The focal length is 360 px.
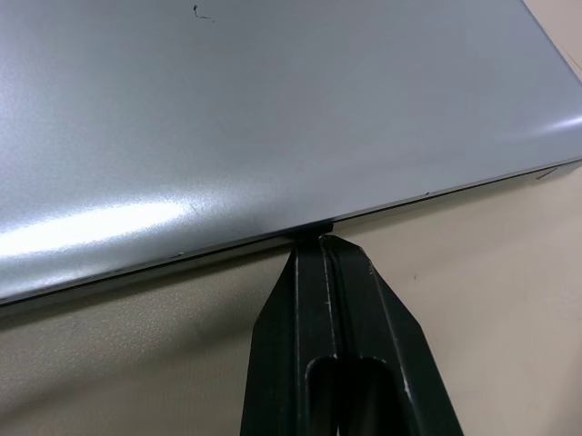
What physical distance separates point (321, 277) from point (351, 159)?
0.114 ft

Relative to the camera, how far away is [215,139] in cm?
8.6

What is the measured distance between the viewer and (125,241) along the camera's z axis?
0.244 ft

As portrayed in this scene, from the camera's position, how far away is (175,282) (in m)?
0.10

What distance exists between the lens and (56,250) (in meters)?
0.07

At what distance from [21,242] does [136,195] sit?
2.3 cm

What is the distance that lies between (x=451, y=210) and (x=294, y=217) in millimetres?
66

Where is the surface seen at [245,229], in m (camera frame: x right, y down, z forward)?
(-0.011, 0.003, 0.082)

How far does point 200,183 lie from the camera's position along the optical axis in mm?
82

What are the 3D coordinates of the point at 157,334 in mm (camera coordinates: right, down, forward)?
(-34, 30, 90)

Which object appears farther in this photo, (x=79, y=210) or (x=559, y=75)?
(x=559, y=75)

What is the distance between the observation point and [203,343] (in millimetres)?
92

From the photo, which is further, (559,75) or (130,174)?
(559,75)

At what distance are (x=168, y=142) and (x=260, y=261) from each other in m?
0.04

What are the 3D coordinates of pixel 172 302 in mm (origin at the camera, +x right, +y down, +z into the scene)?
(-31, 22, 93)

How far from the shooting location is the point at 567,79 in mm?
128

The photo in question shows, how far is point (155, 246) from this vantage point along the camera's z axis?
7.6 cm

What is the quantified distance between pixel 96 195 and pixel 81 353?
3.9 centimetres

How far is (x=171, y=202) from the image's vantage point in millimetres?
79

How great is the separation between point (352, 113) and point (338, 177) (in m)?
0.02
